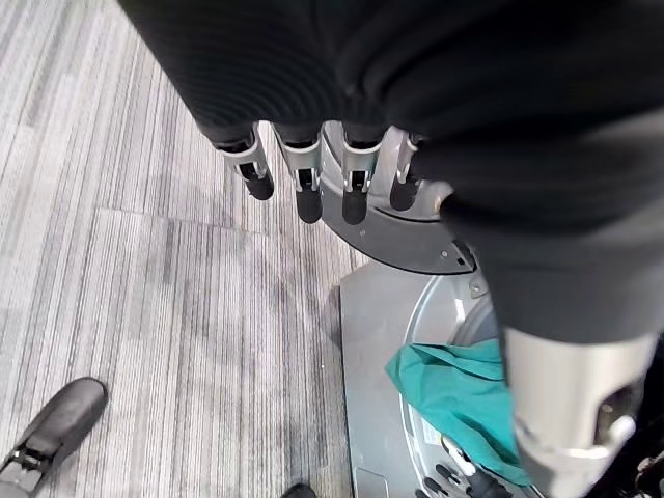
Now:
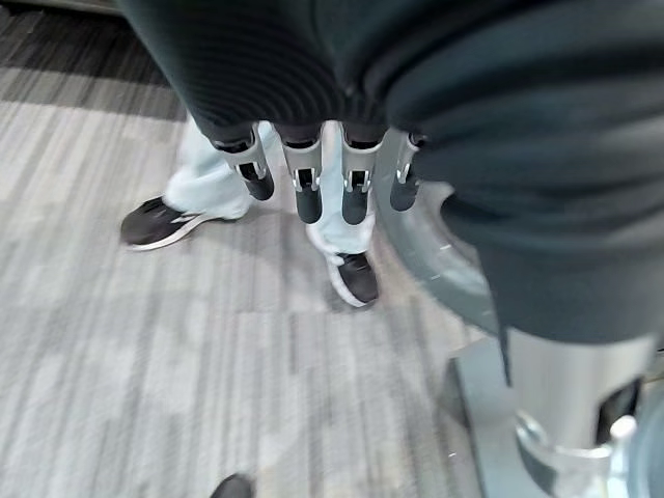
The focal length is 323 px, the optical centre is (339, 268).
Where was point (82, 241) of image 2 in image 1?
out of view
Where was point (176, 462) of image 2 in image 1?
[10, 360]
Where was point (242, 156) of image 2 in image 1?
on the gripper
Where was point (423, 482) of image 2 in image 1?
[292, 389]
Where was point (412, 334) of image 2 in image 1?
[304, 259]
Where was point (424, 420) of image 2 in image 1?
[302, 336]
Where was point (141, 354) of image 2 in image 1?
out of view
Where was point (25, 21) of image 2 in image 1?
out of view
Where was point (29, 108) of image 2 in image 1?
out of view
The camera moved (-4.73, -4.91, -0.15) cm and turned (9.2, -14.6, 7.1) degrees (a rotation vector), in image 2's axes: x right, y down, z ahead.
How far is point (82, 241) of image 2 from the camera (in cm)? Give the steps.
In image 1: out of view, so can't triangulate
Depth ≈ 57.0 cm
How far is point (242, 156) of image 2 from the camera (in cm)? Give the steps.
In image 1: it moves with the camera, so can't triangulate
Depth ≈ 12.2 cm
